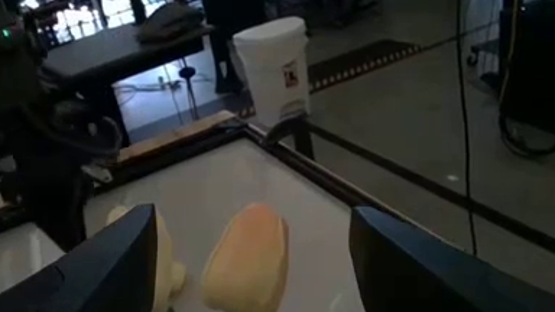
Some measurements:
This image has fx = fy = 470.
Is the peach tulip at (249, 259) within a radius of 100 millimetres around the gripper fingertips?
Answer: yes
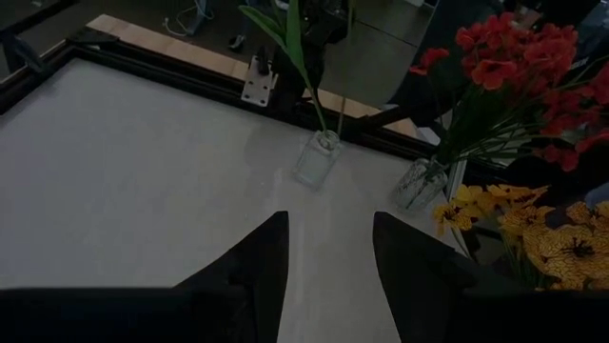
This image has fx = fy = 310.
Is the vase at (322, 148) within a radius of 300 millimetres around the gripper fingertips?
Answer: no
